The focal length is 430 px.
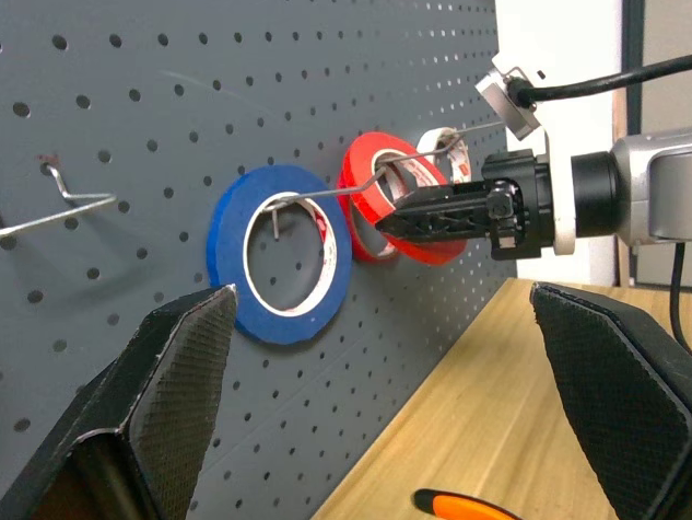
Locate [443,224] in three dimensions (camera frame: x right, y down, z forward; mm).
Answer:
(59, -21, 265)

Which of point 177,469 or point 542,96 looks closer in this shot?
point 177,469

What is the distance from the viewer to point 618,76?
184 mm

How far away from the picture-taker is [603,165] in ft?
0.80

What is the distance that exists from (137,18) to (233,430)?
23.5cm

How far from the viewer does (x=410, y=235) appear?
28.0 centimetres

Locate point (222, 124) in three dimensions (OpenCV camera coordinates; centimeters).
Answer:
(-7.0, -7.7, 24.3)

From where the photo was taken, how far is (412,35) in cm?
39.3

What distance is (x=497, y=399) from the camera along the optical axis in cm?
39.3

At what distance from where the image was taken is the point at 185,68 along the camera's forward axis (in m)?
0.22

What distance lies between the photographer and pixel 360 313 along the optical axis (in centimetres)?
35.8

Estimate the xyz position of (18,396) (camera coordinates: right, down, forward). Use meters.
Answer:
(-0.137, 0.057, 0.177)

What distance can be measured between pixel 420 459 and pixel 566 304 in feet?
0.99

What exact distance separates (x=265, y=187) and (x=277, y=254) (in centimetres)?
4.5

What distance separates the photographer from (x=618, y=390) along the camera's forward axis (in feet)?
0.23

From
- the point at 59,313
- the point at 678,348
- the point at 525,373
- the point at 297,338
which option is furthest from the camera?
the point at 525,373

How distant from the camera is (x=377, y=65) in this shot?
0.36 meters

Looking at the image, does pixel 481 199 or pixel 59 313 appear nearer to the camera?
pixel 59 313

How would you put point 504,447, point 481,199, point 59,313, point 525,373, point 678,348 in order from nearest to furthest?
point 678,348 < point 59,313 < point 481,199 < point 504,447 < point 525,373

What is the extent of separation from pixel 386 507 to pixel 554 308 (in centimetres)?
28.2

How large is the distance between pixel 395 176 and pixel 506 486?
245 millimetres

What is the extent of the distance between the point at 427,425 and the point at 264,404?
0.17 meters

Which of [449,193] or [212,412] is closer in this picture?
[212,412]
